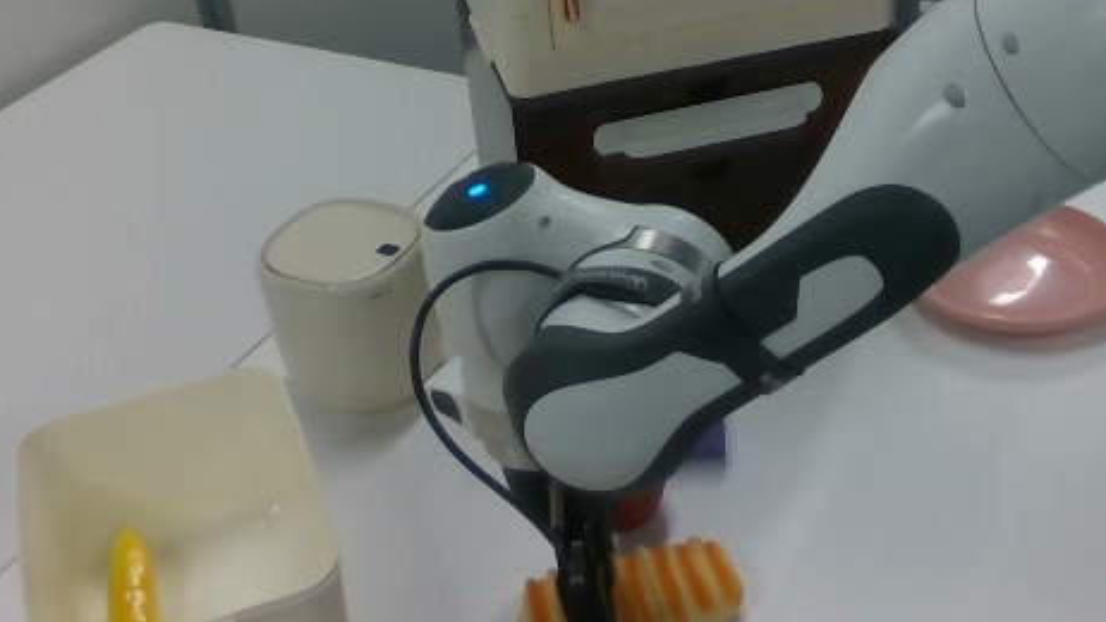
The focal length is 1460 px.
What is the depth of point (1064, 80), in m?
0.614
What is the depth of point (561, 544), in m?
0.917
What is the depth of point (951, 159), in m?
0.643
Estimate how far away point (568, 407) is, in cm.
72.0
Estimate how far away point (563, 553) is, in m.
0.917
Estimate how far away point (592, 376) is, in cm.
71.5
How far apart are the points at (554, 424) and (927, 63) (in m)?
0.251
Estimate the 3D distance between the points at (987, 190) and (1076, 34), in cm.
7.9
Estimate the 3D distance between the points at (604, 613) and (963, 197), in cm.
39.5
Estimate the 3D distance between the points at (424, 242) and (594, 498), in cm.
20.6
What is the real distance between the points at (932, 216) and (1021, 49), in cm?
8.1
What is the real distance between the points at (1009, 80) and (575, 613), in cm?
45.3
